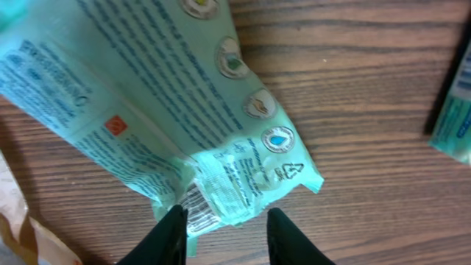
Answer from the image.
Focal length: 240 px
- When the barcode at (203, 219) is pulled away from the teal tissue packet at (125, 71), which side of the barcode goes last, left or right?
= left
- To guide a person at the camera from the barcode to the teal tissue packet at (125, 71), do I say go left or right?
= left
